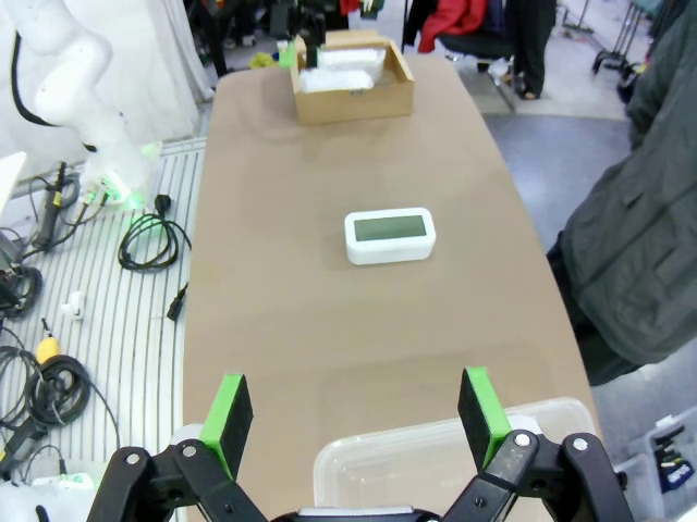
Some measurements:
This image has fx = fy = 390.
Between the box @ (350, 100) and the point at (536, 129), the one that lies farther from the camera is the point at (536, 129).
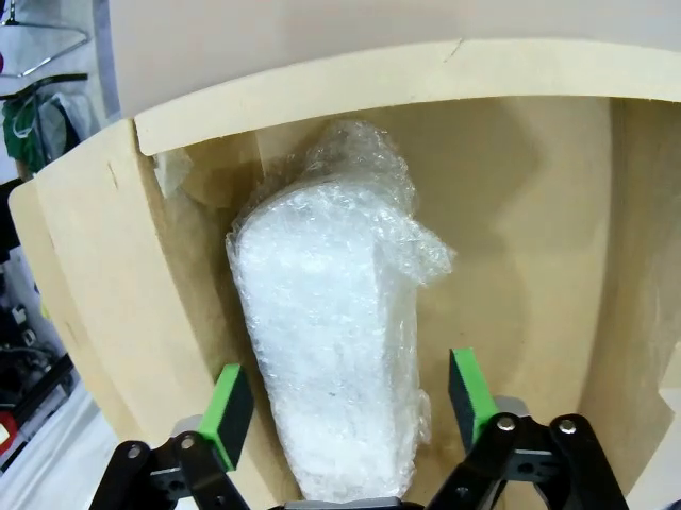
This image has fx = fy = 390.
Between the wrapped clock @ (325, 320) and the point at (95, 449), the one that lies farther from the camera is the point at (95, 449).
